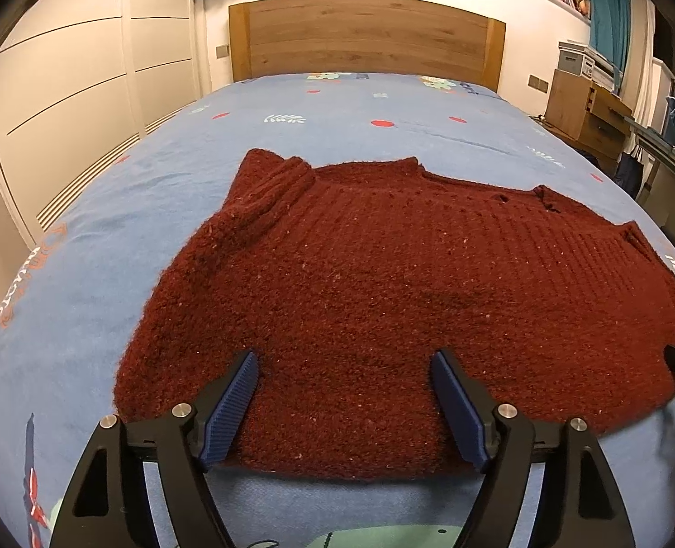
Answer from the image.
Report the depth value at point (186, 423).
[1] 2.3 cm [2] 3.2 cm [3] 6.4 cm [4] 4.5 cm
3
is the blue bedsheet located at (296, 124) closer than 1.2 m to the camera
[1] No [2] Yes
2
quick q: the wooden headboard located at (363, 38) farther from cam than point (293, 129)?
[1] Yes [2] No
1
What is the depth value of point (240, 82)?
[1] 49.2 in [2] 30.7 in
1
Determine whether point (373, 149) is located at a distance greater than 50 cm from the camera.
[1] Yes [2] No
2
